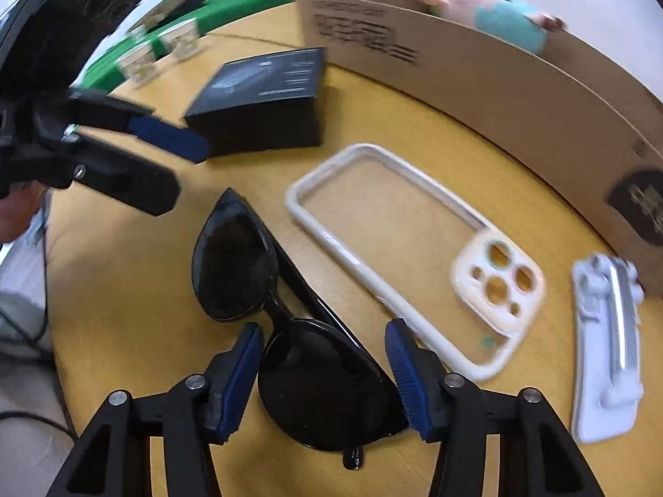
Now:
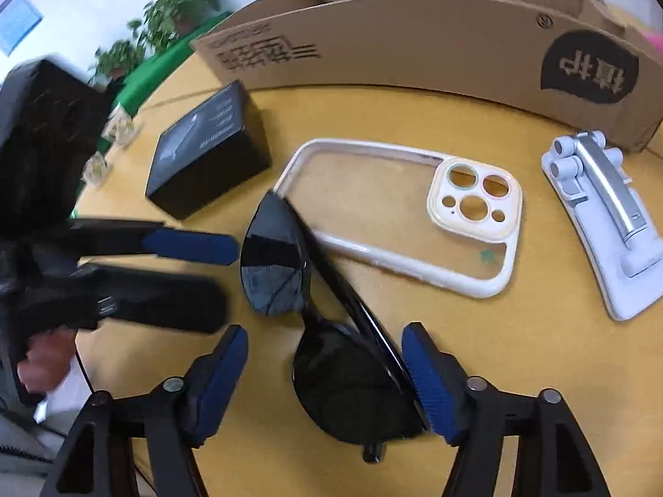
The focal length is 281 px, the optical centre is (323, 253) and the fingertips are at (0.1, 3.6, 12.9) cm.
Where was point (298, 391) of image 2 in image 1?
[264, 396]
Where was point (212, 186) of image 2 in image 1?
[256, 138]
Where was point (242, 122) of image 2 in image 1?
[315, 90]
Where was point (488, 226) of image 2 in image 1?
[500, 314]
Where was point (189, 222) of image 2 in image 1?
[215, 163]
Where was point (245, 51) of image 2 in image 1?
[345, 24]
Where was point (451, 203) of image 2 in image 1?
[476, 275]
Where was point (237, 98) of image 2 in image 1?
[319, 64]
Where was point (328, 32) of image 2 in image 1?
[437, 48]
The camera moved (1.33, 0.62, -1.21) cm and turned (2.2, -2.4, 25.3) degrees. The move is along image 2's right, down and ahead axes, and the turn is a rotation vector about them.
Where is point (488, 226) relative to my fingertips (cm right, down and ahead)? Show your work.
Match in image 1: (500, 314)
Lens distortion: too large to triangulate
Estimated depth ~ 11.8 cm
Right of the camera ~ 7.9 cm
Down from the camera ~ -1.3 cm
Offset = (right, down, depth) - fingertips = (7.9, -1.3, 11.8) - (0.1, 3.6, 12.9) = (7.8, -4.9, -1.1) cm
Between the fingers? no
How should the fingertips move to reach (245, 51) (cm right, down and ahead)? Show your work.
Match in image 1: (345, 24)
Lens distortion: noticeable, but triangulation still works here
With the camera's turn undone = (345, 24) rotated by (-2.2, 2.4, -25.3) degrees = (261, 51)
Disparity in x = 261 - 245 = 16 px
Pixels from centre = 261 - 323 = -62 px
Depth = (focal length * move right - pixels from centre * move ahead) / disparity = (281 * 1.33 - (-62) * (-1.21)) / 16 = (373.73 - 75.02) / 16 = 298.71 / 16 = 18.7 cm
Right of the camera ~ -6.7 cm
Down from the camera ~ -17.3 cm
Offset = (right, down, depth) - fingertips = (-6.7, -17.3, 18.7) - (0.1, 3.6, 12.9) = (-6.8, -20.9, 5.8) cm
Between the fingers? no
